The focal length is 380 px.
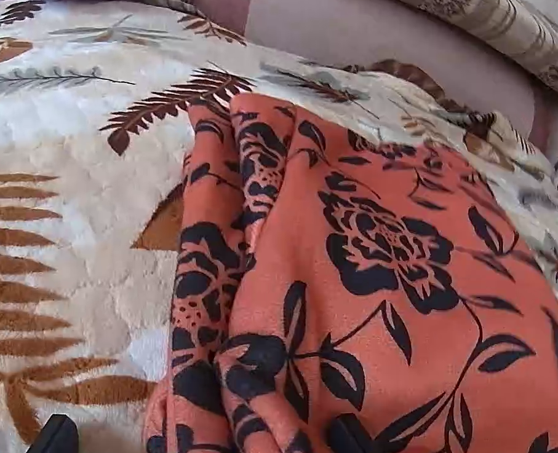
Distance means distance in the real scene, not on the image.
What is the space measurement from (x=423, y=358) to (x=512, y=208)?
0.422m

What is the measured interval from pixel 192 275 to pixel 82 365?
0.054 m

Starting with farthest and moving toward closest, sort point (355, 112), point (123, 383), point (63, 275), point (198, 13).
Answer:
point (198, 13), point (355, 112), point (63, 275), point (123, 383)

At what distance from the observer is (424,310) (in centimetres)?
13.6

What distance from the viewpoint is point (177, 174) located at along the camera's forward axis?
226mm

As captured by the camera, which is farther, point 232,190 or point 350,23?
point 350,23

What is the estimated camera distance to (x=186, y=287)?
0.109 meters

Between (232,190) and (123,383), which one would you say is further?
(232,190)

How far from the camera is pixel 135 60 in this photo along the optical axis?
1.132 ft

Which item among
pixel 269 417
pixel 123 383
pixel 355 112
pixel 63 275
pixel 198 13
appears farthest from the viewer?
pixel 198 13

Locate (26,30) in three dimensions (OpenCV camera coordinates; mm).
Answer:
(-312, -298, 384)

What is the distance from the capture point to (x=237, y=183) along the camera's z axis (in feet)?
0.515

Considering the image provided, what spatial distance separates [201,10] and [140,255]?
55.9 cm

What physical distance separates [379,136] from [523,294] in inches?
10.46

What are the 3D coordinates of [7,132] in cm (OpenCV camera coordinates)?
(-17.7, -7.7, 20.6)

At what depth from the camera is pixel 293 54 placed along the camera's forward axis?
570 millimetres

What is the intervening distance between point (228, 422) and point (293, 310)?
0.126ft

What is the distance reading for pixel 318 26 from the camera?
58.1 cm

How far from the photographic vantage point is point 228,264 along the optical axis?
0.122 metres

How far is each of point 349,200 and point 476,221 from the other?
0.088m

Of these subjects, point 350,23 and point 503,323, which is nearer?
point 503,323

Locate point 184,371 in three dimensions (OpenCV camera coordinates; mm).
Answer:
(-24, 37, 90)

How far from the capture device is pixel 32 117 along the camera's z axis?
0.750ft
